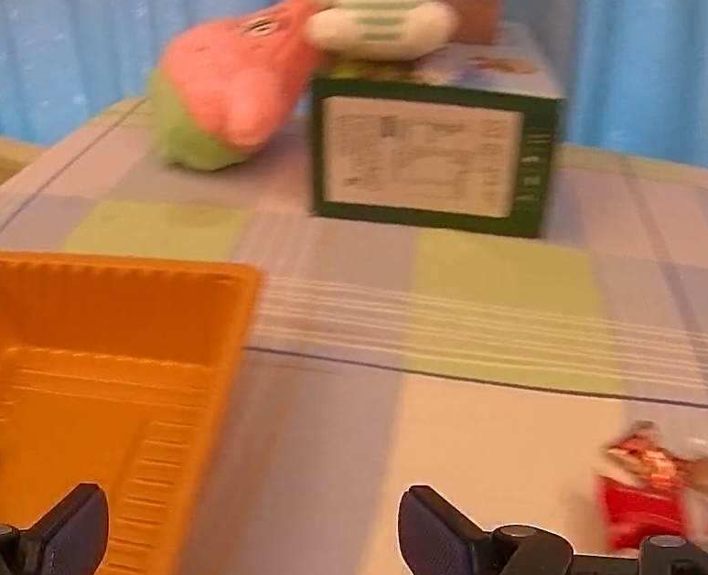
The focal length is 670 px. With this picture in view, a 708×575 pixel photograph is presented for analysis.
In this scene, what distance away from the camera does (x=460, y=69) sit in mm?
545

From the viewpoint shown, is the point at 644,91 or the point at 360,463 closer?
the point at 360,463

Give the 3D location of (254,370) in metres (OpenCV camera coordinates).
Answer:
(-0.064, 0.054, 0.437)

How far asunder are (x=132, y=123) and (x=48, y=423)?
472mm

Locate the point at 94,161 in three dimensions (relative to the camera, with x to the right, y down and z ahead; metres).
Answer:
(-0.270, -0.137, 0.680)

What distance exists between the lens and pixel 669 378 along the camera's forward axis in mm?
439

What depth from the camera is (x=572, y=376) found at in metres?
0.440

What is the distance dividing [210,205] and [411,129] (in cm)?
19.4

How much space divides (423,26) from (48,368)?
0.374m

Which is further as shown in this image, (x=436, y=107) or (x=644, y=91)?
(x=644, y=91)

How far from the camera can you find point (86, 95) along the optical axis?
1.215 m

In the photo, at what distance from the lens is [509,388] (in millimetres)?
430

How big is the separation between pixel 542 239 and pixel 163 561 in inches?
16.77

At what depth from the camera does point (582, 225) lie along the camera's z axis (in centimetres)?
59.6

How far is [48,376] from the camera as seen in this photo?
0.420 m

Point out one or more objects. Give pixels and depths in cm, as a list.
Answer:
- checked tablecloth (485, 288): 51.5 cm

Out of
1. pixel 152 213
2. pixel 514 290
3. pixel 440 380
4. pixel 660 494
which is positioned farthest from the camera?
pixel 152 213

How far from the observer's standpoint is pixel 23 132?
131.4cm
